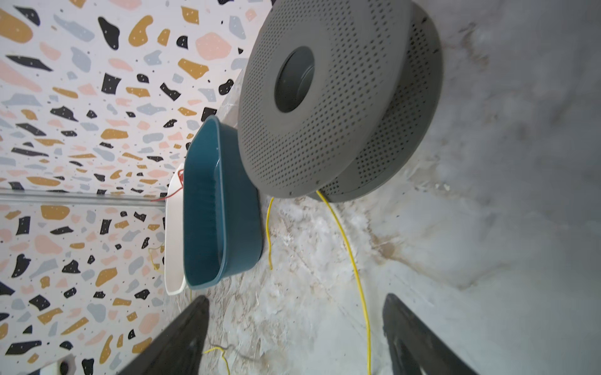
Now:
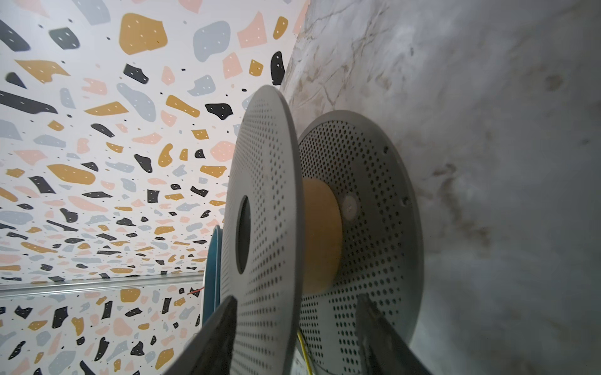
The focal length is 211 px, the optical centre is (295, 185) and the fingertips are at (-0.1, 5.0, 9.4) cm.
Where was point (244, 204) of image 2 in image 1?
[288, 61]
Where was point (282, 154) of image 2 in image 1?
out of view
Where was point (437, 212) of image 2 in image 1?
[457, 54]
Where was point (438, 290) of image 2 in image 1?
[448, 101]
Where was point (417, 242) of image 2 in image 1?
[439, 76]
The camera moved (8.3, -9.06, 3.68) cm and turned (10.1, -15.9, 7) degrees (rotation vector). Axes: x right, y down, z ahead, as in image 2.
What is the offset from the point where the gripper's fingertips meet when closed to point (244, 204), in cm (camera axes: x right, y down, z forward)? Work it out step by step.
Same point in image 1: (288, 61)
Lens distortion: small, but non-square pixels can throw off triangulation
Depth ≈ 17.6 cm
Right of the camera = (x - centre x) · depth / focal length = (244 - 295) · 17.6 / 211 = -4.3 cm
Down from the camera = (y - centre y) · depth / focal length = (204 - 185) · 17.6 / 211 = 1.6 cm
Offset = (right, down, depth) - fingertips = (-4.3, 1.6, 17.6) - (-0.1, 5.0, 9.4) = (-4.2, -3.4, 8.2) cm
Would closing now pinch that exact spot? no
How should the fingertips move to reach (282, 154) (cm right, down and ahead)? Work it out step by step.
Same point in image 1: out of view, so can't triangulate
Depth ≈ 9.1 cm
Right of the camera = (x - centre x) · depth / focal length = (282 - 295) · 9.1 / 211 = -0.6 cm
Down from the camera = (y - centre y) · depth / focal length = (154 - 185) · 9.1 / 211 = -1.3 cm
Offset = (right, down, depth) - fingertips = (-0.6, -1.3, 9.1) - (-0.1, 5.0, 9.4) = (-0.5, -6.3, -0.3) cm
Would closing now pinch that exact spot? no
